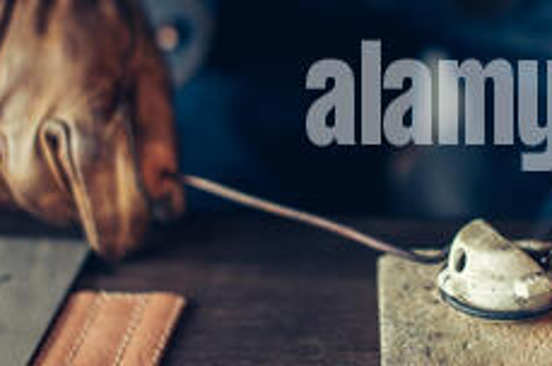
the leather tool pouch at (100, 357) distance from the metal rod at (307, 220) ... 11.9 centimetres.
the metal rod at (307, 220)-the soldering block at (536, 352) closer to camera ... The soldering block.
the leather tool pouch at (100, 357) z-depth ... 62.8 centimetres.
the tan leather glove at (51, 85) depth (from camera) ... 66.3 centimetres.
